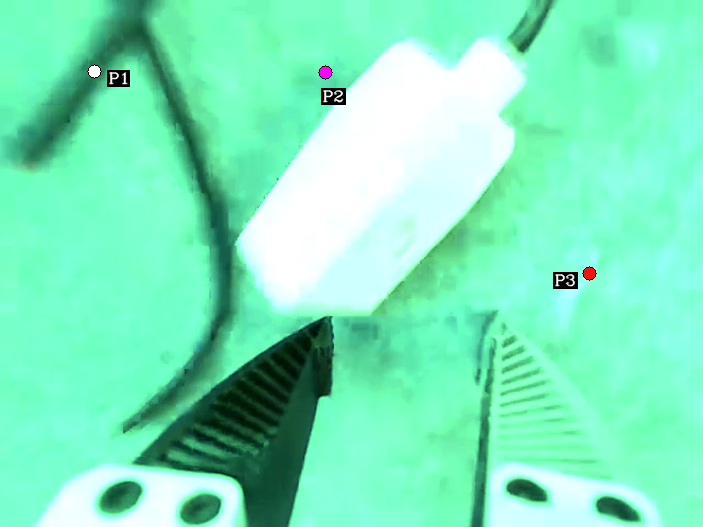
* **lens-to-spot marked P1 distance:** 13 cm
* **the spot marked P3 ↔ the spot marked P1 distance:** 14 cm
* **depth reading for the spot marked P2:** 12 cm
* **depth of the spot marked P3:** 12 cm
